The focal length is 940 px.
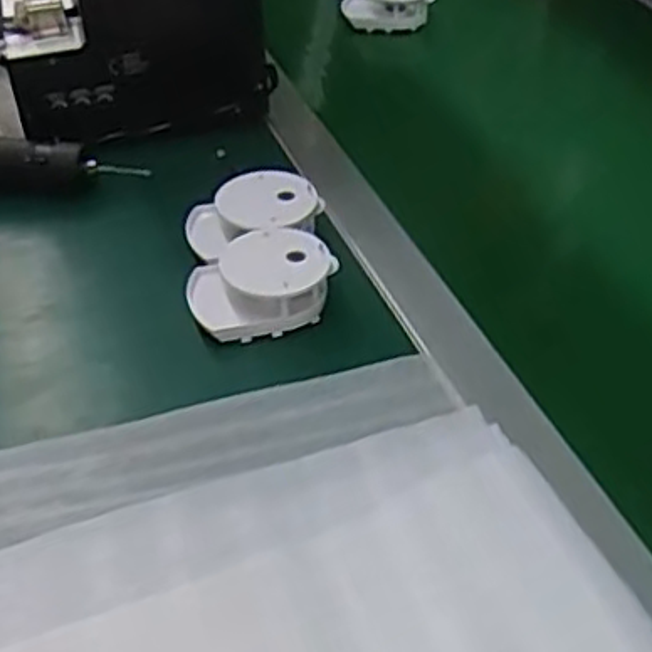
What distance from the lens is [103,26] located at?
0.657m

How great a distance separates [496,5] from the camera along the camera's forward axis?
131.4 cm

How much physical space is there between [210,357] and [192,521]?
11.8 centimetres

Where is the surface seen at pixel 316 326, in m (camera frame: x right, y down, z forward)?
(-0.005, 0.000, 0.554)

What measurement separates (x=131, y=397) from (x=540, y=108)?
3.448 ft

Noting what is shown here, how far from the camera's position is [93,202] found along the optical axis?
2.111 ft

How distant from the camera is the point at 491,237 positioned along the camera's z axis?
1576 millimetres

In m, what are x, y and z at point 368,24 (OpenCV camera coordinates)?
(0.041, -0.287, 0.883)

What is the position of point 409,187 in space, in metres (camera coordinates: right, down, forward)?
(0.139, -0.231, 1.556)

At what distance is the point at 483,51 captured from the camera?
1329mm

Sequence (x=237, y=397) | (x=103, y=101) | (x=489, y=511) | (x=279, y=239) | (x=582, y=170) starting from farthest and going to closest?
(x=582, y=170) → (x=103, y=101) → (x=279, y=239) → (x=237, y=397) → (x=489, y=511)

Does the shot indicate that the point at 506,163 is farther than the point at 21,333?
Yes

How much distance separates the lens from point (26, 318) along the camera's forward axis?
56.0cm

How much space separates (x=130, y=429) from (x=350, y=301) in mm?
149

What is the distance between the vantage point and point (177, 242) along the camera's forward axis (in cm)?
59.7

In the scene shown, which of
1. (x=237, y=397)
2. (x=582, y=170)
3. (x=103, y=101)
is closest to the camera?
(x=237, y=397)

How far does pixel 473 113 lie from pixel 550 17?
0.205 meters

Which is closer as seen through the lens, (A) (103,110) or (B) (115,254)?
(B) (115,254)

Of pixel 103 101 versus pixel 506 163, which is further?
pixel 506 163

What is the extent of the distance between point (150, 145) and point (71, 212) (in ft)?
0.350

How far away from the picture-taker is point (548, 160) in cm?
147.0

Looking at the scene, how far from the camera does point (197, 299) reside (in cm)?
56.0

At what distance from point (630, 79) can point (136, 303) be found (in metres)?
1.031
